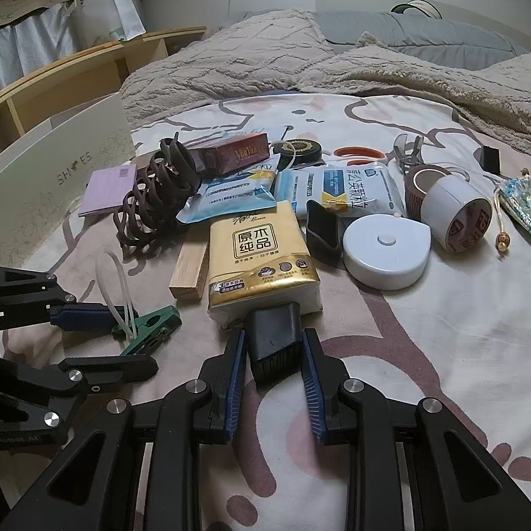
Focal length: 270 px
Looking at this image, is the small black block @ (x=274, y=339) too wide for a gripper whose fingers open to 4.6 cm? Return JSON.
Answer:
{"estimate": false}
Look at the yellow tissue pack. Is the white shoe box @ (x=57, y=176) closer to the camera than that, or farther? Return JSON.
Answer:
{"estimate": "farther"}
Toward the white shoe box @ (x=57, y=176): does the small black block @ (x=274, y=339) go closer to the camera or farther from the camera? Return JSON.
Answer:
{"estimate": "farther"}
